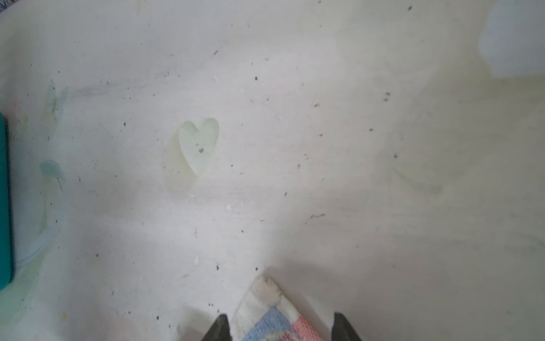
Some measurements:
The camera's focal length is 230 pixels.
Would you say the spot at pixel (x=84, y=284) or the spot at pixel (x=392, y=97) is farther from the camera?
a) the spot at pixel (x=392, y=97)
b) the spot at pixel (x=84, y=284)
b)

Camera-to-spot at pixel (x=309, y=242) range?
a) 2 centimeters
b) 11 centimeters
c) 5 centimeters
b)

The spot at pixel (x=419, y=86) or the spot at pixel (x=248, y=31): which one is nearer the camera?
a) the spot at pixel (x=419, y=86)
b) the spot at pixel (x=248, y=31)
a)

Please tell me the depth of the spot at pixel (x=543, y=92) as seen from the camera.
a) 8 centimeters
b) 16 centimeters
a)

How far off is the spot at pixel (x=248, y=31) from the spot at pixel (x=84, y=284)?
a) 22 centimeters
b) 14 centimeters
a)

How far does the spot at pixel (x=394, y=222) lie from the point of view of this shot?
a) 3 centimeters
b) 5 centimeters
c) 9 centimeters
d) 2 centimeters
c)

